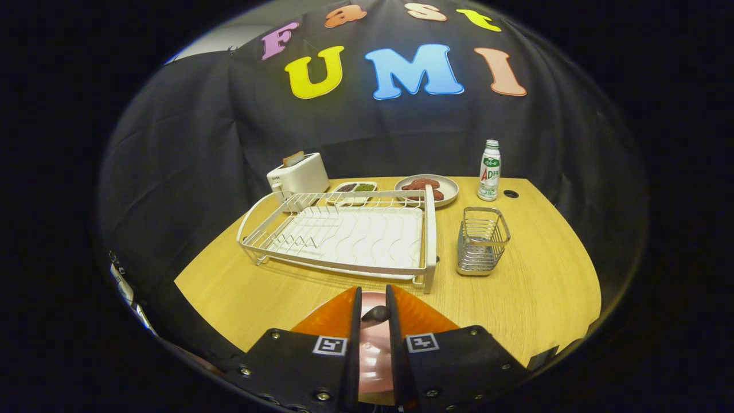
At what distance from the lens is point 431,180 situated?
1.937ft

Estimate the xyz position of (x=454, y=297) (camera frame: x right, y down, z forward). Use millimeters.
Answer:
(123, 144, 237)

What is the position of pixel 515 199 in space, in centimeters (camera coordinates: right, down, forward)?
(42.7, -5.1, 44.3)

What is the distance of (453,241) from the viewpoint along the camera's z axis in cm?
35.2

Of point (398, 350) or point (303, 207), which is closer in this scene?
point (398, 350)

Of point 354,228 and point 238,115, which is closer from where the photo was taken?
point 354,228

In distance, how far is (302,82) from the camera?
556 mm

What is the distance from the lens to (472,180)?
597 millimetres

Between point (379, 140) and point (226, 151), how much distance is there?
774 millimetres

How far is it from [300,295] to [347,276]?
93 mm

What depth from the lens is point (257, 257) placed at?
38.3cm

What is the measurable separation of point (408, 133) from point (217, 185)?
0.92 metres

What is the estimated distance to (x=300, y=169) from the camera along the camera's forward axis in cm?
52.3

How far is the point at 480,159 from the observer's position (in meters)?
0.59

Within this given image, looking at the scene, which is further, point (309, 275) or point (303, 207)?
point (303, 207)

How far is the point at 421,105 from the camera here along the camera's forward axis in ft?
1.77

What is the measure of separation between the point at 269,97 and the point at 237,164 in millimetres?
436
